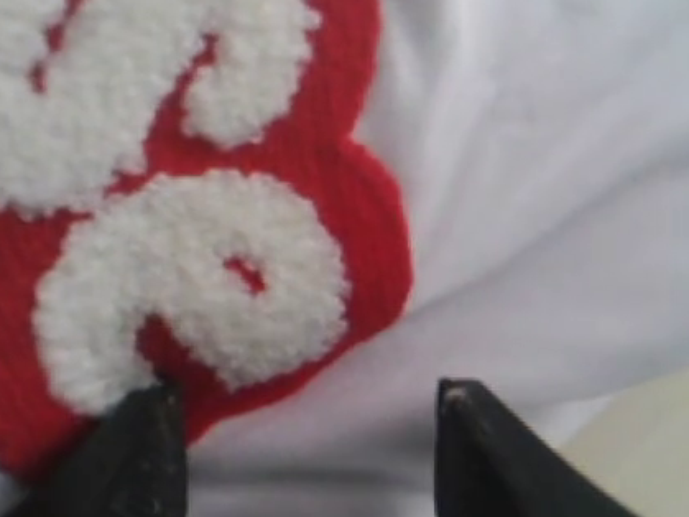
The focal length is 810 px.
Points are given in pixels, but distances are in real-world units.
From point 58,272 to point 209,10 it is 3.5 centimetres.
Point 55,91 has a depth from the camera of 8.2 centimetres.
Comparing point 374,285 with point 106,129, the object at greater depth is point 374,285.
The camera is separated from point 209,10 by 8.9 centimetres.
